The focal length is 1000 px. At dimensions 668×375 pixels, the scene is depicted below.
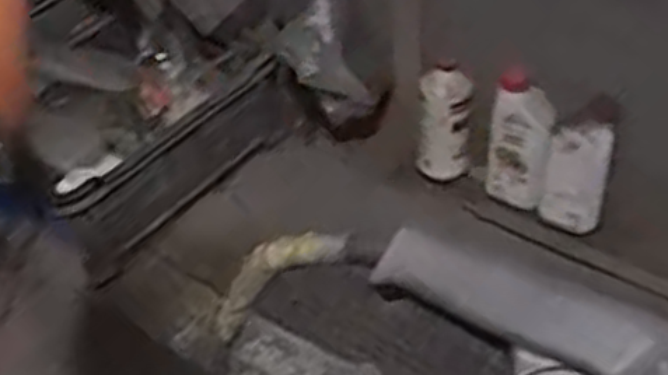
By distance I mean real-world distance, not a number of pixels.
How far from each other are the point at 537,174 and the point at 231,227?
62.0 cm

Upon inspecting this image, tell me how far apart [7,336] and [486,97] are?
1324mm

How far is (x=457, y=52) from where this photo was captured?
153.1 centimetres

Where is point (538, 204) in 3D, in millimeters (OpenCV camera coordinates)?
(323, 28, 1565)

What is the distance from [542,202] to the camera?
1552 mm

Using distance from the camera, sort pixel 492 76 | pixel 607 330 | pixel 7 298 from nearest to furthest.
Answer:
pixel 7 298, pixel 607 330, pixel 492 76

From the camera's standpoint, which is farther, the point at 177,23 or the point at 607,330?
the point at 177,23

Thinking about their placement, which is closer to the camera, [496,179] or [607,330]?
[607,330]

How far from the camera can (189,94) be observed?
172.7 cm

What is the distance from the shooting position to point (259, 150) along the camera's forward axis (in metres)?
1.92

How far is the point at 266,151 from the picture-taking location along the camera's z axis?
190.6cm

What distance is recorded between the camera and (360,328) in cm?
149.0

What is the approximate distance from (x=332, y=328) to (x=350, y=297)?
0.05 meters

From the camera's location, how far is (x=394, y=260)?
0.53 m

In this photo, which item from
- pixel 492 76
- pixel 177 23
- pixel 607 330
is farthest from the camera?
pixel 177 23

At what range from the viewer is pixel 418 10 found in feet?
4.88

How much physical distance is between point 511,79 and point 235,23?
51.9 cm

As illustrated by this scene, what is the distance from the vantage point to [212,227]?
6.174ft

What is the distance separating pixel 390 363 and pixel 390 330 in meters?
0.05

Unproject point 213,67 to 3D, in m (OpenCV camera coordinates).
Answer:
(-0.221, -0.220, 1.851)

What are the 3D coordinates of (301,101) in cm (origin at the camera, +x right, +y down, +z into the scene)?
(-5.8, -15.5, 181.3)

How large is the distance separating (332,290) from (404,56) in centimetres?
38.2

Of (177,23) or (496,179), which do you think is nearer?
(496,179)
